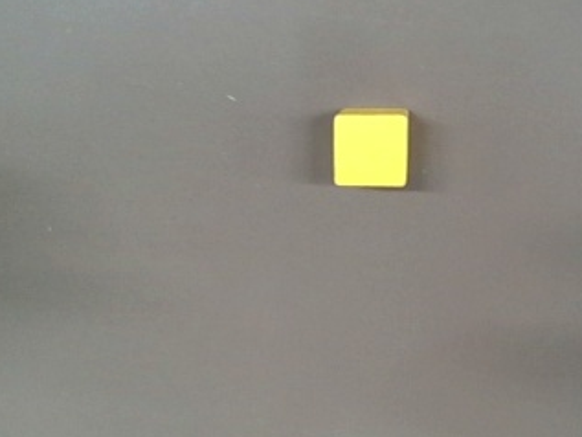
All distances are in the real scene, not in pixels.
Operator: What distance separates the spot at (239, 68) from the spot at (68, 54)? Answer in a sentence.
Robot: A string stretched from the spot at (239, 68) to the spot at (68, 54) would measure 0.132 m.
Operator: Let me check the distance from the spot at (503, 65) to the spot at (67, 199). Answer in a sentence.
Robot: The spot at (503, 65) and the spot at (67, 199) are 0.355 m apart.
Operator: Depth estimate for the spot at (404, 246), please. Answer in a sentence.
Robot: The spot at (404, 246) is at a depth of 0.546 m.
